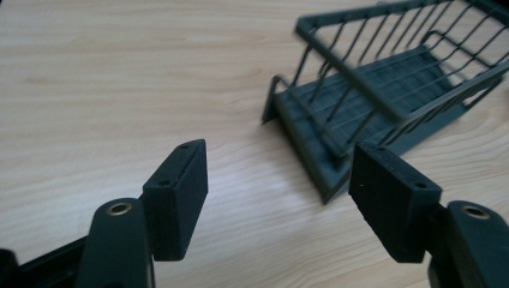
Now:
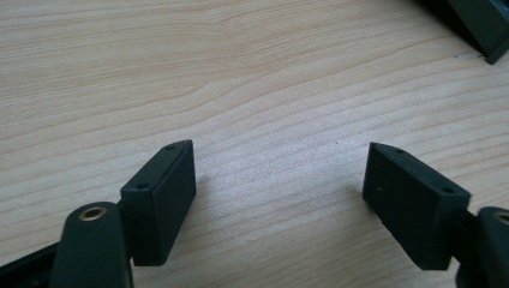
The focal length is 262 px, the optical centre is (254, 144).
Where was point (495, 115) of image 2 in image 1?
hidden
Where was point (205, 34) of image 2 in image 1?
[222, 110]
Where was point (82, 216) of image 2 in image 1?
on the gripper
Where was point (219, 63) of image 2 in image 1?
[230, 130]
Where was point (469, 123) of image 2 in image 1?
hidden
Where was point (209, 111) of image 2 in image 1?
[225, 161]
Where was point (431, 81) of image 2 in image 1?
hidden
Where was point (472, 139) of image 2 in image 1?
hidden
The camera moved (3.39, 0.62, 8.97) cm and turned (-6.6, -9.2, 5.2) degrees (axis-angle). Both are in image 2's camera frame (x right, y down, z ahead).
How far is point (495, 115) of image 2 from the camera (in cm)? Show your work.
In image 1: hidden, so can't triangulate
Depth by eye ≈ 12.9 cm
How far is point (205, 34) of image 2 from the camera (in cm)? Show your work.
In image 1: (222, 110)
Lens distortion: small
Without the rotation = (222, 110) rotated by (6.6, 9.2, -5.2) degrees = (260, 80)
Disparity in x = 260 − 205 = 55 px
Pixels from centre = 260 − 254 = 6 px
Depth = (focal length × move right − pixels from centre × move ahead) / disparity = (262 × 3.39 − 6 × 8.97) / 55 = (888.18 − 53.82) / 55 = 834.36 / 55 = 15.2 cm
